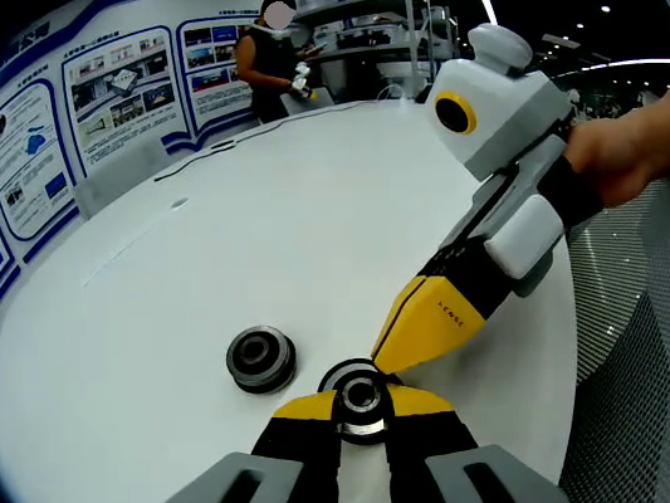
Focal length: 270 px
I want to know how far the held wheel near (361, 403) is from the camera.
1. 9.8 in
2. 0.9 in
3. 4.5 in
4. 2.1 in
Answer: 3.
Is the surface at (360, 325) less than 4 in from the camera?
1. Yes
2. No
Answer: 2.
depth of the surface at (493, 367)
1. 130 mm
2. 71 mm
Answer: 1.
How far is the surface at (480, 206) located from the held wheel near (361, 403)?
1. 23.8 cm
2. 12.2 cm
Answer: 2.
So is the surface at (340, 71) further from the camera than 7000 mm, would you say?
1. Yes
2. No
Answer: 2.
